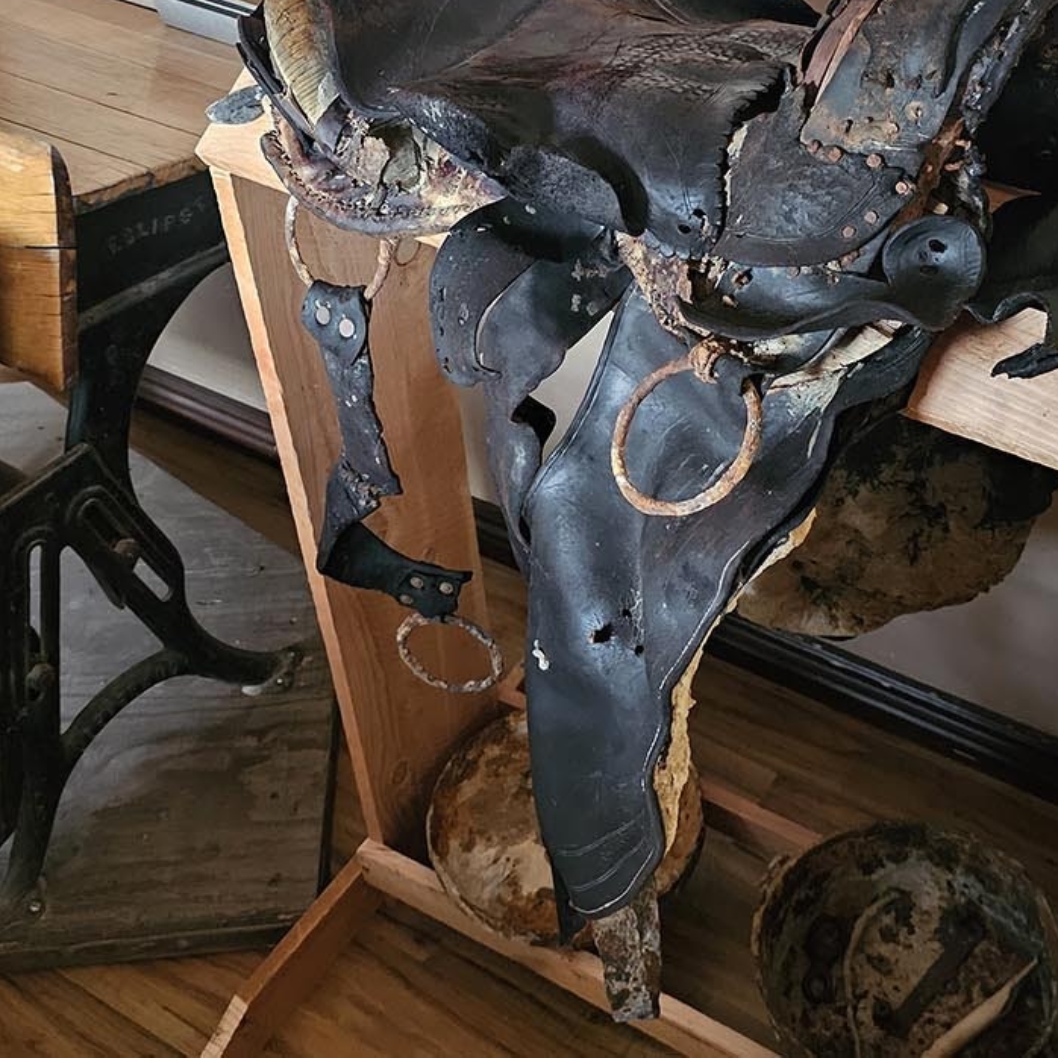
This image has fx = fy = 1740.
Judging from the image, how far is the corroded metal disc located at (902, 532) from the metal ring on saddle located at (722, 479)?
A. 254 millimetres
B. 451 millimetres
C. 798 millimetres
D. 1412 millimetres
B
In the real world, how wide is the metal ring on saddle located at (722, 479)?
A. 9 millimetres
B. 90 millimetres
C. 19 millimetres
D. 42 millimetres
B
I need to know which of the metal ring on saddle located at (722, 479) and the corroded metal disc located at (902, 532) is farther from the camera.
A. the metal ring on saddle
B. the corroded metal disc
B
